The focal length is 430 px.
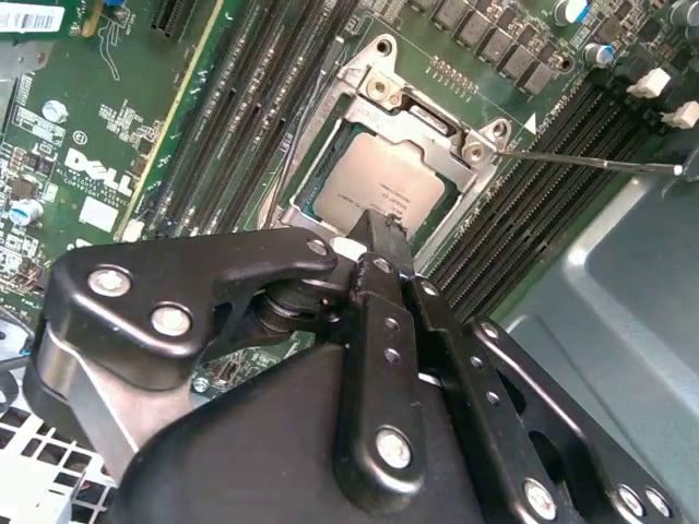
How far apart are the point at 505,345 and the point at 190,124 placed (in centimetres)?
13.5

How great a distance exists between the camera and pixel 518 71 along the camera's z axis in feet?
0.520

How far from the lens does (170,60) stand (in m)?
0.157

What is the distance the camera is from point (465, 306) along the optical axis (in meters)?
0.212

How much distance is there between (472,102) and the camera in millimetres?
169

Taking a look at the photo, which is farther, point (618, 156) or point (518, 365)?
point (618, 156)

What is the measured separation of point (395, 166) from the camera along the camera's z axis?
0.172 meters

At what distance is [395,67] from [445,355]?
11.5 centimetres

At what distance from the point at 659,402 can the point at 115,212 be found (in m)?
0.215

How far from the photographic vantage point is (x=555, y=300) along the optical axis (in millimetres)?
196

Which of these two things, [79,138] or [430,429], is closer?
[430,429]

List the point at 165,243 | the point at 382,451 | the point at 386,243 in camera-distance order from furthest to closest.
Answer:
the point at 386,243 > the point at 165,243 > the point at 382,451

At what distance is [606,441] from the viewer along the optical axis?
0.092 m

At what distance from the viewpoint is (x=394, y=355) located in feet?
0.275

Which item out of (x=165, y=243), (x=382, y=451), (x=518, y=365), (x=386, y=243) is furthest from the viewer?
(x=386, y=243)

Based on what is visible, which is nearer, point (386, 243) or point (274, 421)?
point (274, 421)

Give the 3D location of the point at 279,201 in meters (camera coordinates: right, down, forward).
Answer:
(-0.029, -0.024, 0.181)

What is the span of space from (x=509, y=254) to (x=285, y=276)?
13.3 centimetres

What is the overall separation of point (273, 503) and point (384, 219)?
120mm

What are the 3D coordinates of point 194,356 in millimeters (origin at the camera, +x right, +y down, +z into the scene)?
(-24, 15, 68)

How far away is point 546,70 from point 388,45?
0.059m

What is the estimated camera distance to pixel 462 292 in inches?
8.20

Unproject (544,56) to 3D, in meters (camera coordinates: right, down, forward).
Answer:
(0.074, -0.077, 0.162)
